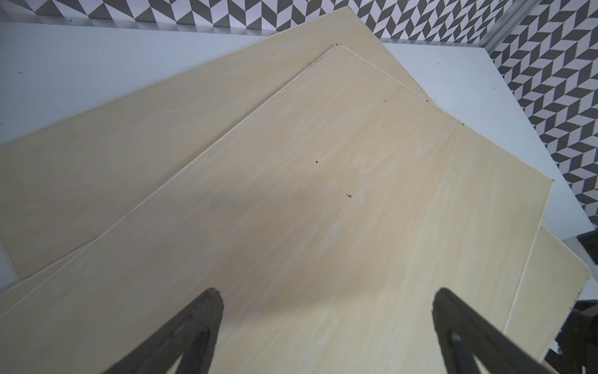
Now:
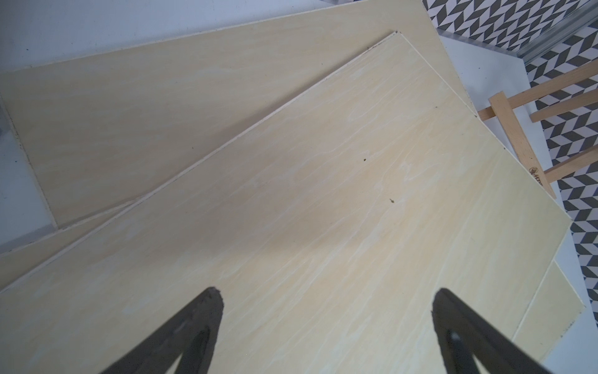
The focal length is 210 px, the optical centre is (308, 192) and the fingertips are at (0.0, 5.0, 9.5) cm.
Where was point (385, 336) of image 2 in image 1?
[358, 340]
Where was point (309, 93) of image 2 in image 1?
[256, 113]
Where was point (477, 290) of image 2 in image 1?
[456, 272]
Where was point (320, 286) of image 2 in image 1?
[280, 293]
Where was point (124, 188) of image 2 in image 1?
[82, 231]
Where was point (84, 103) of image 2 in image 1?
[46, 163]
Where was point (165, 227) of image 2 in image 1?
[120, 259]
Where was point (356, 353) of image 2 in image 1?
[325, 363]
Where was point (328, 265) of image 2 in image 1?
[287, 271]
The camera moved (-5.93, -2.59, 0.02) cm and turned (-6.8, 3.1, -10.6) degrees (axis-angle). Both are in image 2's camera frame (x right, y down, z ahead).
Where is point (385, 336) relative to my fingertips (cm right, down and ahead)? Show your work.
Same point in image 1: (358, 340)
Lens distortion: small
Without the rotation = (358, 340) rotated by (6.8, -3.1, 10.6) degrees = (319, 310)
Shift in x = 319 - 385 = -66 px
Pixels from centre = 319 - 308 = 11 px
Depth = (focal length * move right - pixels from centre * move ahead) / shift = (210 * (-5.93) - 11 * 0.02) / (-66) = (-1245.3 - 0.22) / (-66) = -1245.52 / (-66) = 18.9 cm
Right of the camera: about 6.9 cm
Down from the camera: about 12.1 cm
Offset = (right, down, depth) - fingertips = (6.9, 12.1, 18.9) - (0.0, 5.0, 9.5) = (6.9, 7.1, 9.4) cm
Between the fingers? no
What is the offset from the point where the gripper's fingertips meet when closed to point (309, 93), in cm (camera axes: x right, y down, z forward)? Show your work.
Same point in image 1: (256, 113)
Lens distortion: small
Without the rotation = (256, 113) rotated by (6.8, -3.1, 10.6) degrees = (259, 72)
Shift in x = 259 - 309 = -50 px
Pixels from centre = 259 - 308 = -49 px
Depth = (focal length * move right - pixels from centre * move ahead) / shift = (210 * (-5.93) - (-49) * 0.02) / (-50) = (-1245.3 - (-0.98)) / (-50) = -1244.32 / (-50) = 24.9 cm
Right of the camera: about 0.0 cm
Down from the camera: about -11.1 cm
Offset = (right, down, depth) - fingertips = (0.0, -11.1, 24.9) - (0.0, 5.0, 9.5) = (0.0, -16.1, 15.4) cm
Between the fingers? no
